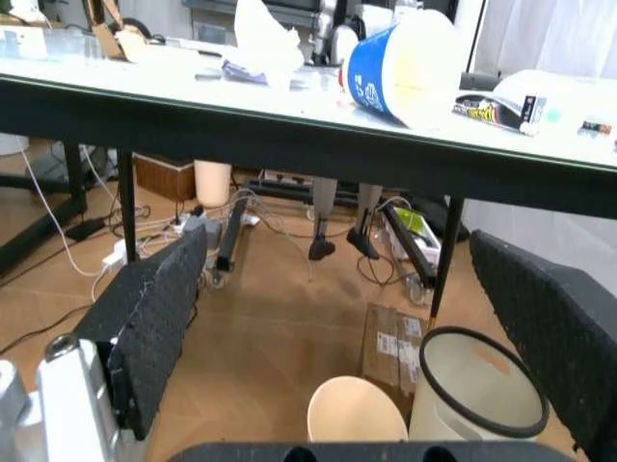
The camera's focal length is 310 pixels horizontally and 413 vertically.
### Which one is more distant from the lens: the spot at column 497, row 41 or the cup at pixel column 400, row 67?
spot at column 497, row 41

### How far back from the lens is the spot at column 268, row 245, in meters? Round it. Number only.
1.79

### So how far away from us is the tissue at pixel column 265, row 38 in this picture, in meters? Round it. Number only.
0.45

